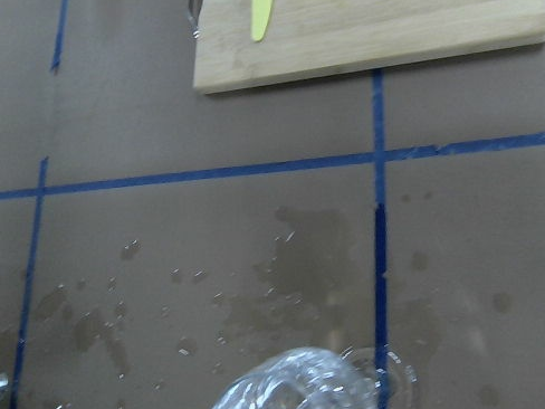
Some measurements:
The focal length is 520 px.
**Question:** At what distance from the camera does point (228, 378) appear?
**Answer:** 470mm

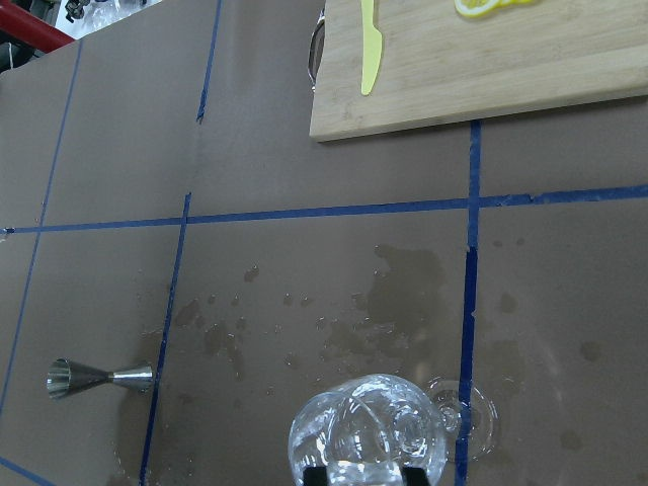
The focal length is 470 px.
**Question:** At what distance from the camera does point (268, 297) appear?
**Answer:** 544mm

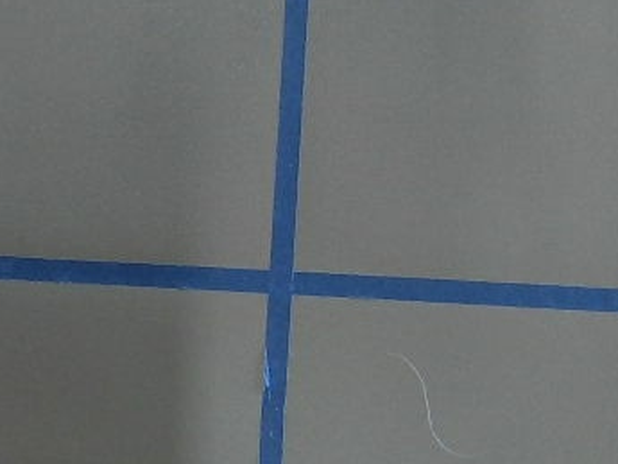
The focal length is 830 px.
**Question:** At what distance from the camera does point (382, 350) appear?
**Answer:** 357mm

